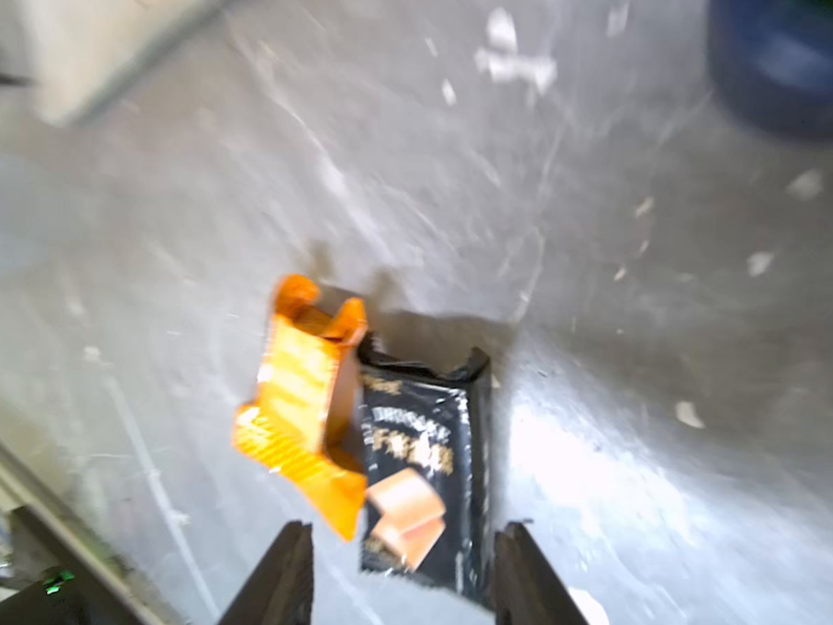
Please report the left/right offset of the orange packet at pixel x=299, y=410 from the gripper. 3.3 centimetres left
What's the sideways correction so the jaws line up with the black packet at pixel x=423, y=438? 1.0 centimetres right
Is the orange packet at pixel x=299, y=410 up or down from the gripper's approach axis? down
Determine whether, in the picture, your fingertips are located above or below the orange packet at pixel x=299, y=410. below
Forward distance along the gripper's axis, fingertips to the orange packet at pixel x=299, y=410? 6.8 centimetres
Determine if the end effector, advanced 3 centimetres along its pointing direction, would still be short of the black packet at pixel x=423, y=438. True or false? true
